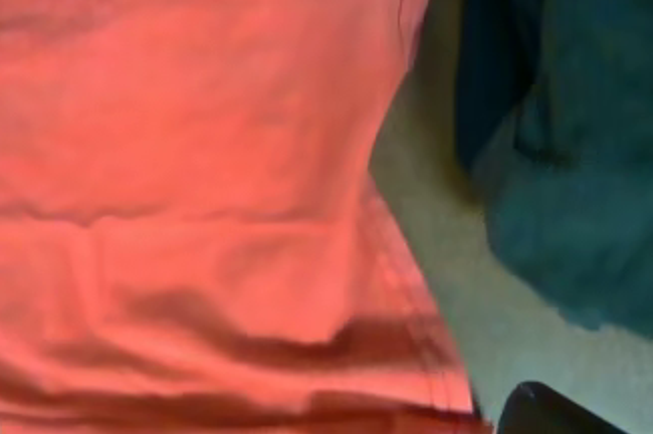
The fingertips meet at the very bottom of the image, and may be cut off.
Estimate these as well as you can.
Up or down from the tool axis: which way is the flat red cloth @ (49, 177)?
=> down
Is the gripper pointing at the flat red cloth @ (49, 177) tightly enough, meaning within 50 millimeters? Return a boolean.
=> False
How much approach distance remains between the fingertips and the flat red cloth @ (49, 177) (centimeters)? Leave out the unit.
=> 20.2
